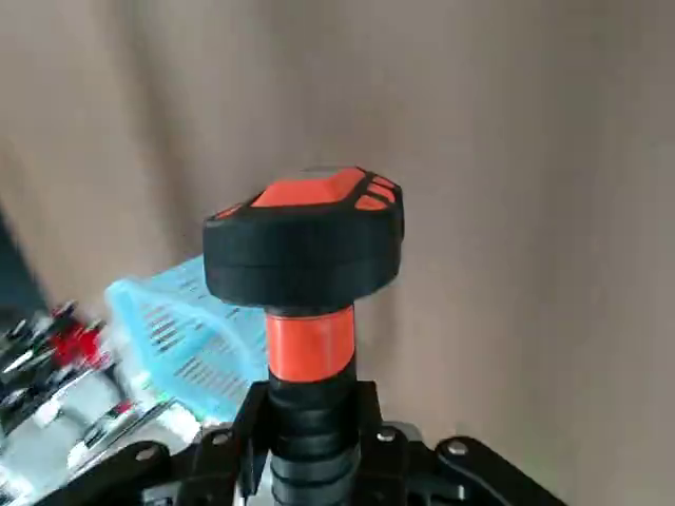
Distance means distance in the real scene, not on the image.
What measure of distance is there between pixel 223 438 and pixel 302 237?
0.188ft

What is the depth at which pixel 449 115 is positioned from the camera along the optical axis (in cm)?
41.6

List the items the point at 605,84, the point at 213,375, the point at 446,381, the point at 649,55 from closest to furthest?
1. the point at 649,55
2. the point at 605,84
3. the point at 446,381
4. the point at 213,375

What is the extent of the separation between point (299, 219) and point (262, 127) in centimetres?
48.9

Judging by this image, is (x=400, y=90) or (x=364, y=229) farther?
(x=400, y=90)

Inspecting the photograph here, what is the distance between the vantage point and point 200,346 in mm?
814

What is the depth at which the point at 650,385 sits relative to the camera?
16.95 inches

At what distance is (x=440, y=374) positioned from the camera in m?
0.593

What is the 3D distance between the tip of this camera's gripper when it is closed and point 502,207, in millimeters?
345

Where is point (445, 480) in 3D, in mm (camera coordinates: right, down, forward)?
(25, 54, 96)

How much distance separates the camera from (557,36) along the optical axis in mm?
337

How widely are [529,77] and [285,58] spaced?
0.280 meters

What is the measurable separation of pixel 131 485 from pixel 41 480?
1.056 meters

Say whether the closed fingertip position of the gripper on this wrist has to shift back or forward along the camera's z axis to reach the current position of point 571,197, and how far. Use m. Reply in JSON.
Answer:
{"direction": "forward", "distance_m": 0.233}

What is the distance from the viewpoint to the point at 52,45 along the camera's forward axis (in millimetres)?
753

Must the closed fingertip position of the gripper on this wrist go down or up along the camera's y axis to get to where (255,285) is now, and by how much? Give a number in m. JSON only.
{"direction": "up", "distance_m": 0.046}

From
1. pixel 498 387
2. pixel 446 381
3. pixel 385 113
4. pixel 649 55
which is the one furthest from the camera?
pixel 446 381

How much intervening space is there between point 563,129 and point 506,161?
0.189 feet

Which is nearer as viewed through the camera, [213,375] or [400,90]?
[400,90]

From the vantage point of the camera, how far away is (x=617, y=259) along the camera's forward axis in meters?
0.391

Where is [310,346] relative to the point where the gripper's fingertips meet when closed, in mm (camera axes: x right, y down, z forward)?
(0, -26, -28)

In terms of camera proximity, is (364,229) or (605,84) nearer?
(364,229)

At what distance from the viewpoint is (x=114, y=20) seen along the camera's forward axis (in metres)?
0.627

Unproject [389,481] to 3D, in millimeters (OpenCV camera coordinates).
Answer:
(10, 46, 83)

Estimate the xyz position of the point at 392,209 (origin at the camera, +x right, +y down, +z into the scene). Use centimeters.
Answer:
(1.6, -1.4, 12.3)

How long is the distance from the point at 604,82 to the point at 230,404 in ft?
2.157

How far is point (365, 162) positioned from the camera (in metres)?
0.498
